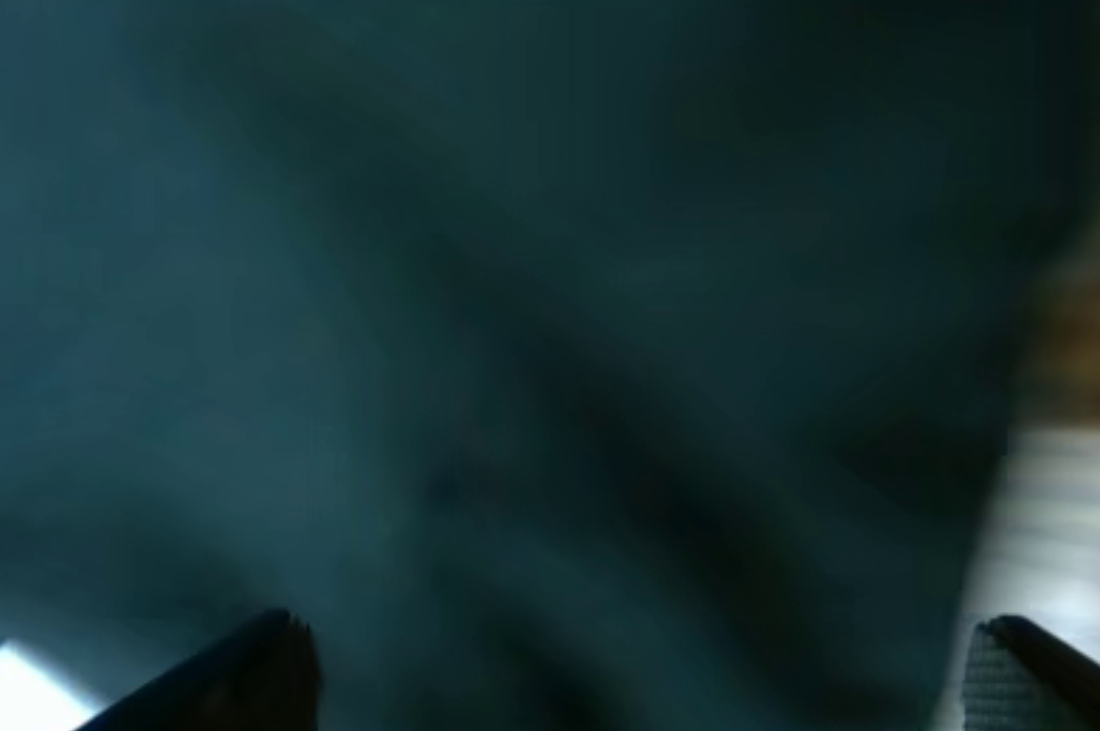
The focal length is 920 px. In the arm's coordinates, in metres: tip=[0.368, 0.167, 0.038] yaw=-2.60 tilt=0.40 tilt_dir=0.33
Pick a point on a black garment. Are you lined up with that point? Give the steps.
Black garment: at (417, 203)
Going straight down, the gripper lands at: (756, 472)
Offset right in the picture ≈ -0.056 m
Offset up in the picture ≈ 0.035 m
Picture right, in the arm's axes = (cos(yaw), sin(yaw)) = (cos(-2.60), sin(-2.60)) = (-0.857, -0.516)
Picture up, in the arm's axes = (-sin(yaw), cos(yaw)) = (0.516, -0.857)
Move = offset right × picture right + offset up × picture up = -0.056 × (-0.857, -0.516) + 0.035 × (0.516, -0.857) = (0.066, -0.001) m
Target = tip + move = (0.368, 0.167) + (0.066, -0.001) = (0.434, 0.166) m
Distance to move = √(0.066² + (-0.001)²) = 0.066 m
Lined up (within 0.02 m)? 0.066 ≥ 0.02, so no
